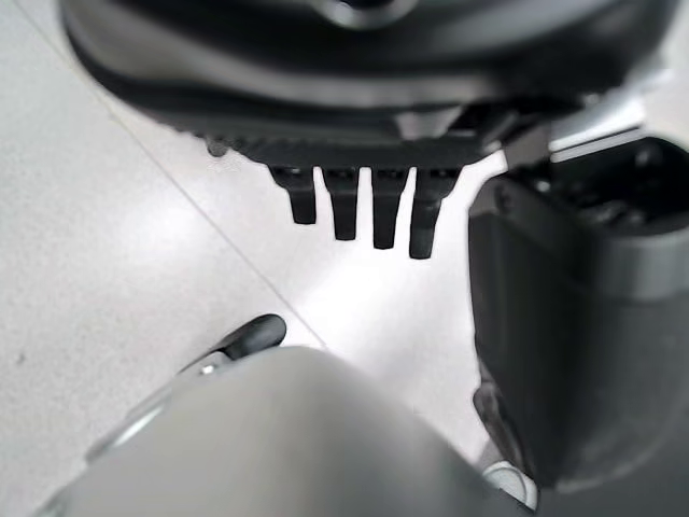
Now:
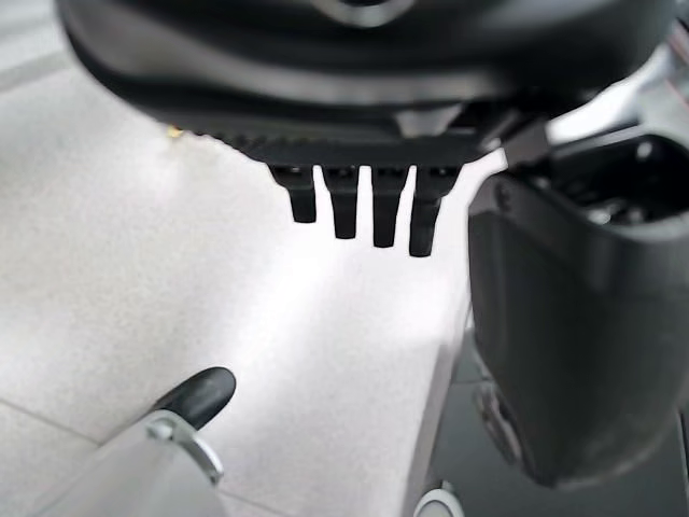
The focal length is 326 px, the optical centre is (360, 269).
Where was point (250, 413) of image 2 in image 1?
[383, 342]
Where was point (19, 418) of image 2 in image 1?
[251, 288]
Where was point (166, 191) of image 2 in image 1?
hidden
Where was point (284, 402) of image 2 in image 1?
[407, 344]
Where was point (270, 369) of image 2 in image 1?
[404, 317]
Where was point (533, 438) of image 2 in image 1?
on the gripper
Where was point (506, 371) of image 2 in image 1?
on the gripper
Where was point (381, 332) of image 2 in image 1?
hidden
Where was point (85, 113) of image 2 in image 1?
hidden
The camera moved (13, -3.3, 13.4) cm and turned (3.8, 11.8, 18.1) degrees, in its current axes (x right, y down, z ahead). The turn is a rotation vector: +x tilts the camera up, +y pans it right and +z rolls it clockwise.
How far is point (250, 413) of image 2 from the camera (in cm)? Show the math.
Match in image 1: (383, 342)
Lens distortion: small
Corrected for the turn = (383, 342) rotated by (-3.8, -11.8, -18.1) degrees = (342, 364)
Shift in x = 342 - 250 = 92 px
Pixels from centre = 342 - 360 = -18 px
Depth = (focal length · move right - pixels from centre · move ahead) / shift = (326 · 13 - (-18) · 13.4) / 92 = (4238 - (-241.2)) / 92 = 4479.2 / 92 = 48.7 cm
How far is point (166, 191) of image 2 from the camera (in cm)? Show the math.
Match in image 1: hidden, so can't triangulate
Estimated depth ≈ 53.3 cm
